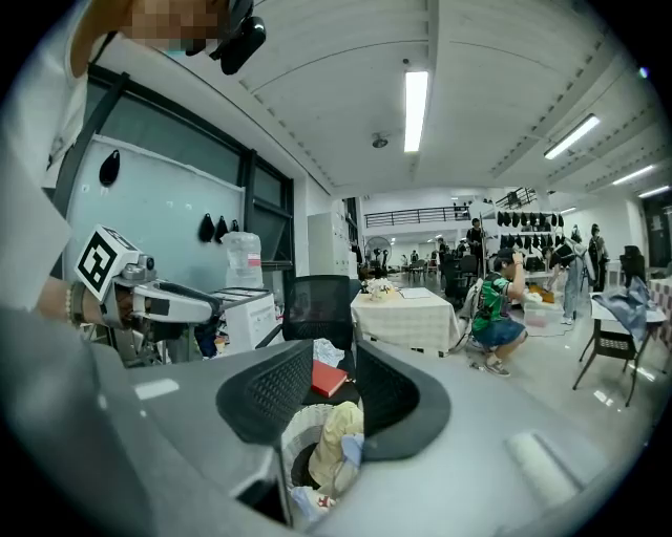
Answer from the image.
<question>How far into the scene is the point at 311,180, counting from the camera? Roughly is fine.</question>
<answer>Estimated at 2.7 m.</answer>
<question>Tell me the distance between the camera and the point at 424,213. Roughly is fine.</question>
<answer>That's 5.2 m.</answer>
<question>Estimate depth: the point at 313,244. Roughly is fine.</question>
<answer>2.4 m, roughly.</answer>
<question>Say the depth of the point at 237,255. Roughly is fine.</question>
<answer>The point at 237,255 sits about 1.1 m away.</answer>
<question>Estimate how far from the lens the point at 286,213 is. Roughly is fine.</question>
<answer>About 2.4 m.</answer>
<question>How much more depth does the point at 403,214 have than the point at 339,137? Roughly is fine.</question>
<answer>About 3.4 m further away.</answer>
